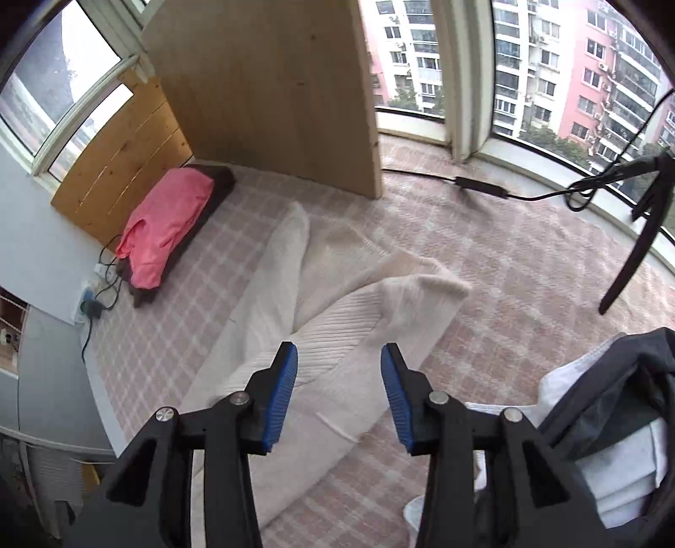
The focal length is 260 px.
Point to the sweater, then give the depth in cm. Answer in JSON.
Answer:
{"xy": [350, 329], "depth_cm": 25.9}

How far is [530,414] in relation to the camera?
16.4 centimetres

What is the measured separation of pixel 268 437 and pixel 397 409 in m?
0.046

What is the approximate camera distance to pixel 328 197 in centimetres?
34.1

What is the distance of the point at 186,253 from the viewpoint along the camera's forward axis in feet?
1.282

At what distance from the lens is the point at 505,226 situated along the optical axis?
0.251 m

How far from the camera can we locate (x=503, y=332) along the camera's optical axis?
0.695 ft

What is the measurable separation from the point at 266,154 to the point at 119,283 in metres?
0.453

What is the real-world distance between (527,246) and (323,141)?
276mm

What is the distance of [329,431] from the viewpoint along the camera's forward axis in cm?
22.3

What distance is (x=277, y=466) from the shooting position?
0.719 feet

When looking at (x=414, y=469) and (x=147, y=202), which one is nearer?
(x=414, y=469)

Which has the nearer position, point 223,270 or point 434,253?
point 434,253

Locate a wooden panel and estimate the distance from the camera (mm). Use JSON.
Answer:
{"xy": [274, 84], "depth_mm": 249}

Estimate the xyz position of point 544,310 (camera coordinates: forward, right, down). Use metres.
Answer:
(0.204, 0.212, 0.030)

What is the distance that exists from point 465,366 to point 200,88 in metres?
0.570

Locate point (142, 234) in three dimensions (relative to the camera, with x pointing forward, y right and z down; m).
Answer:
(0.379, -0.368, -0.088)

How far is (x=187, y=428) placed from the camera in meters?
0.063
